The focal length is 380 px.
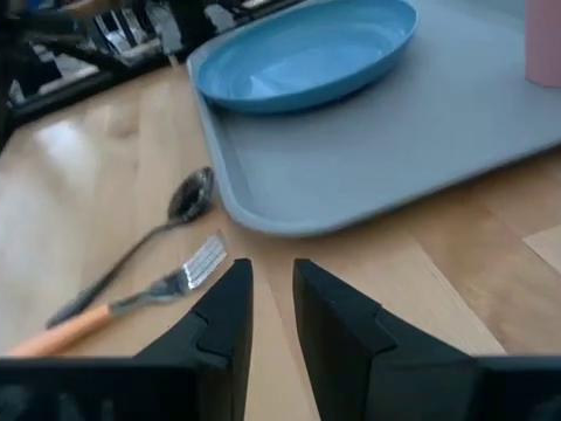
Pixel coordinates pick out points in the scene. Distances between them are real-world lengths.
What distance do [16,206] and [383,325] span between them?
46.2 cm

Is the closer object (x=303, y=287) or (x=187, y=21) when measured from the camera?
(x=303, y=287)

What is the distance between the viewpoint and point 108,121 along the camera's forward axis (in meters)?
0.513

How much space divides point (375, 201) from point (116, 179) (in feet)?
0.905

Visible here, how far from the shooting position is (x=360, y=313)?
0.074 m

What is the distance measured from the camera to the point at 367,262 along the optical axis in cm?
24.2

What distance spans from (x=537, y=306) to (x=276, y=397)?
0.137 meters

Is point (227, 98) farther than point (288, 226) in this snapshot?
Yes

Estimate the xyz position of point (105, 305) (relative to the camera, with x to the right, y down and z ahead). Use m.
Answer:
(-0.125, 0.068, 0.260)

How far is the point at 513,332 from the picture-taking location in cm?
19.4

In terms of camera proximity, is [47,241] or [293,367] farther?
[47,241]

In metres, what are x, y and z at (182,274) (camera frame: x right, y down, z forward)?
(-0.070, 0.046, 0.268)

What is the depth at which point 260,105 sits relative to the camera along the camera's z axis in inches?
14.41

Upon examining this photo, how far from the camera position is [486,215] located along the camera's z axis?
0.807 ft

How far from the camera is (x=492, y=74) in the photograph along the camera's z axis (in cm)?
35.3

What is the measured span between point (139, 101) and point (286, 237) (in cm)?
38.1

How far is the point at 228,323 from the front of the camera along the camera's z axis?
0.219 ft
